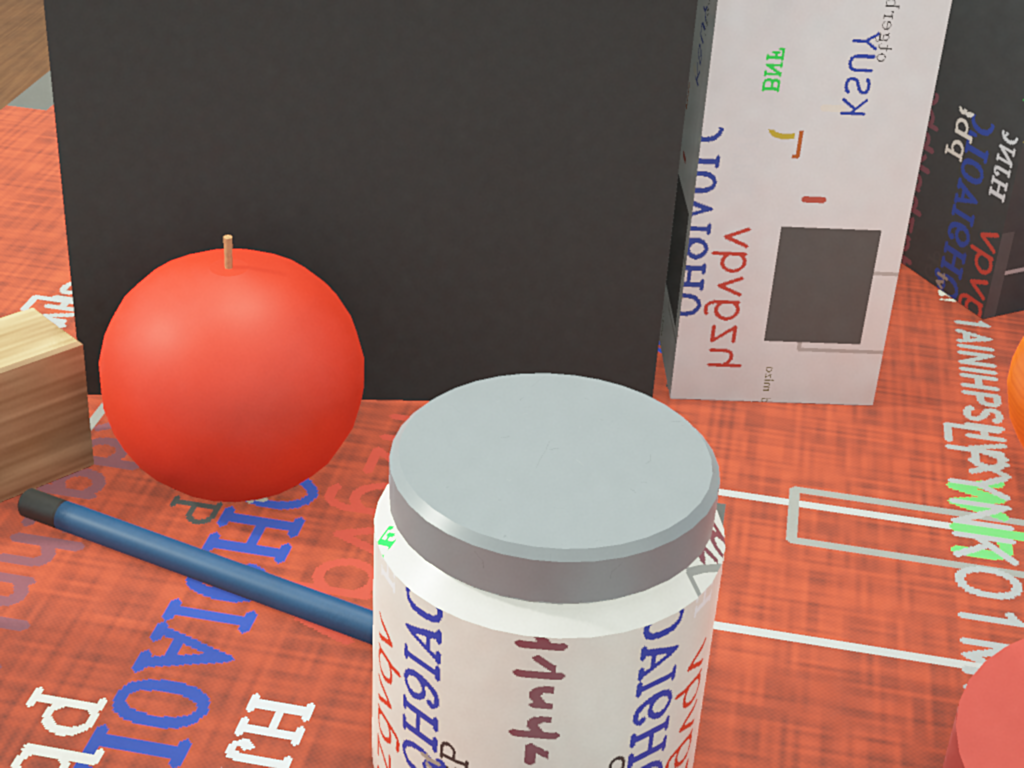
Could you estimate how far the jar at pixel 544,580 is from the camera, in inches? 13.8 inches
Can you tell how far the pen at pixel 199,564 is from the camera, in inches? 18.9 inches
Between the spot at pixel 291,625 and the spot at pixel 565,358, which is further from where the shot was taken? the spot at pixel 565,358
